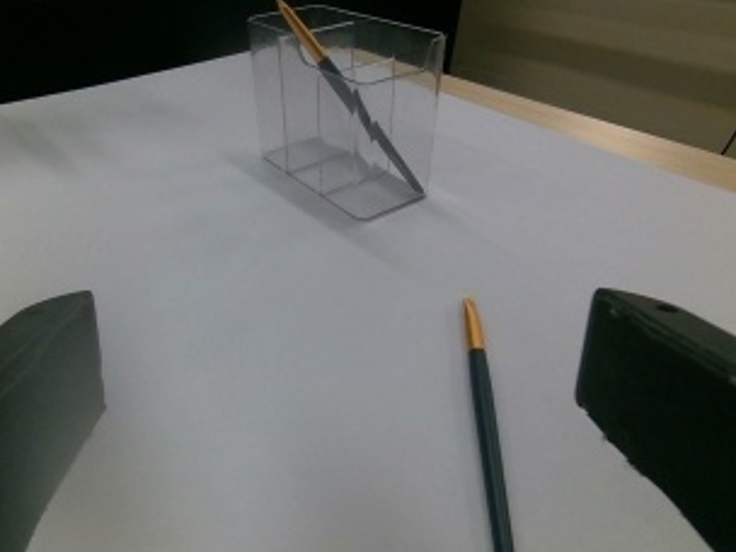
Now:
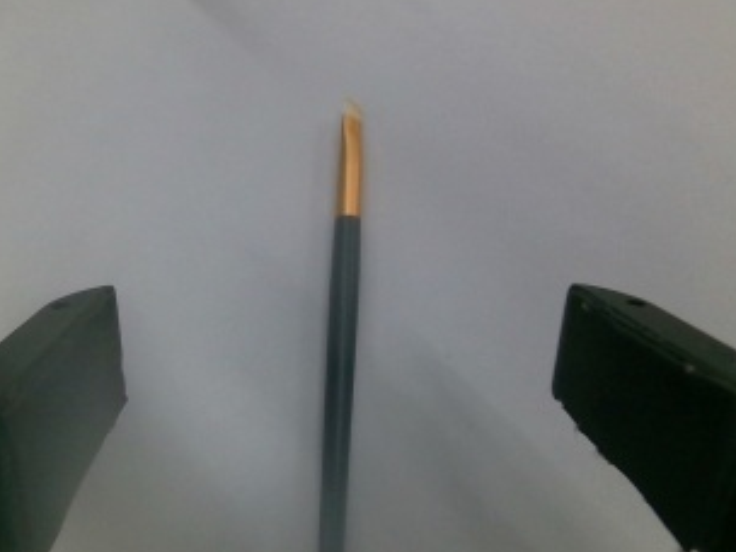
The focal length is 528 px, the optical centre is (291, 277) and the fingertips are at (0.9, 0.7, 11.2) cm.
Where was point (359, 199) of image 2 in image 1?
[482, 340]
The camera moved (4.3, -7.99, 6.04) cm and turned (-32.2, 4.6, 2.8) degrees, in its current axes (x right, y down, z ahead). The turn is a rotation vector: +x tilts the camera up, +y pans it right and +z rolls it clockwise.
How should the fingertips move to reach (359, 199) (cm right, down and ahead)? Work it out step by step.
Match in image 1: (482, 340)
Lens distortion: small
Corrected for the turn = (482, 340) rotated by (32.2, -4.6, -2.8) degrees = (446, 19)
Parallax in y = 19 - 199 = -180 px
Pixels from centre = 19 - 277 = -258 px
Depth = (focal length * move down - pixels from centre * move ahead) / parallax = (528 * (-7.99) - (-258) * 6.04) / (-180) = (-4218.72 - (-1558.32)) / (-180) = -2660.4 / (-180) = 14.8 cm
Right of the camera = (x - centre x) * depth / focal length = (359 - 291) * 14.8 / 528 = 1.9 cm
Down from the camera = (y - centre y) * depth / focal length = (199 - 277) * 14.8 / 528 = -2.2 cm
From the fingertips = (right, down, depth) - fingertips = (1.9, -2.2, 14.8) - (0.9, 0.7, 11.2) = (1.0, -2.9, 3.6) cm
Would the fingertips close on that exact spot? no
